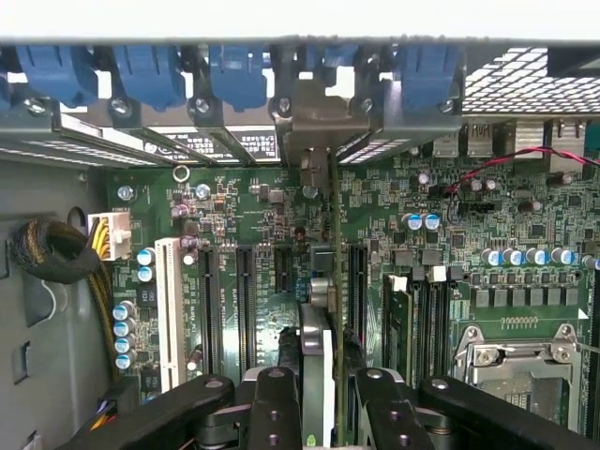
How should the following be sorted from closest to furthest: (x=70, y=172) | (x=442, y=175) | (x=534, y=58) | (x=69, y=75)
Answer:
1. (x=69, y=75)
2. (x=534, y=58)
3. (x=70, y=172)
4. (x=442, y=175)

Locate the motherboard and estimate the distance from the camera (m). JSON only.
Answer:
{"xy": [525, 234], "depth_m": 0.209}

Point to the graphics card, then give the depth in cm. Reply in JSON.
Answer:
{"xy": [318, 361], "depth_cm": 12.7}

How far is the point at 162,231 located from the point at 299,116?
0.136 m

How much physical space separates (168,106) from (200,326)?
0.150 m

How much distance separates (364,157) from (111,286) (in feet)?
0.503

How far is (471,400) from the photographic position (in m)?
0.092

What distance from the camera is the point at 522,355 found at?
21.2 centimetres

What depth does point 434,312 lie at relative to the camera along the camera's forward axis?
0.210 metres

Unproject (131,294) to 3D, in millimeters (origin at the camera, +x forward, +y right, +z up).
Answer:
(205, -94, -37)

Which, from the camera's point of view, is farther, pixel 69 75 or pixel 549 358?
pixel 549 358

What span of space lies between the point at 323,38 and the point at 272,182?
15.2 centimetres

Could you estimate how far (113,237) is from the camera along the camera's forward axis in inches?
7.19

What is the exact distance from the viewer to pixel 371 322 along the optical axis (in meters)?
0.210

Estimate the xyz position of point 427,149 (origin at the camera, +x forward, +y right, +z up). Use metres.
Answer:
(0.195, 0.068, 0.042)

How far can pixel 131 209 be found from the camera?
202 mm

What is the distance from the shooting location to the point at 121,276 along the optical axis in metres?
0.204

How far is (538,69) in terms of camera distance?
110 millimetres
